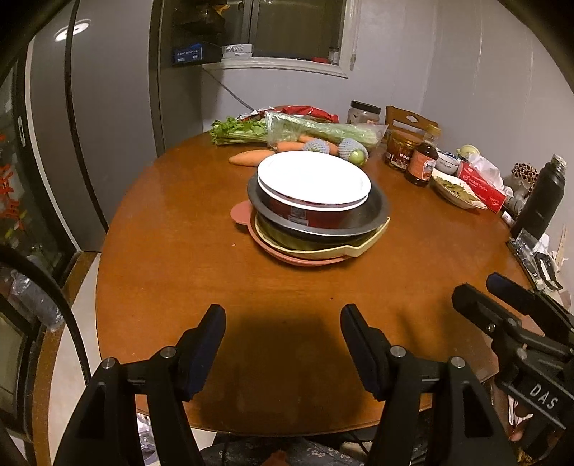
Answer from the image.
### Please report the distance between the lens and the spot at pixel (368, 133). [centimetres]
Roughly 45.4 cm.

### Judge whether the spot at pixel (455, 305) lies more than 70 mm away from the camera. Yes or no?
Yes.

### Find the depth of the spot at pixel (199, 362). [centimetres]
Roughly 7.5 cm.

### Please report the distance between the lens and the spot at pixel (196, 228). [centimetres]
Roughly 25.7 cm.

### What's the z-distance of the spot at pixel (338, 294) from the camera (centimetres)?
Roughly 20.9 cm.

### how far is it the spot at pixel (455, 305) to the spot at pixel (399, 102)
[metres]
Roughly 1.653 m.

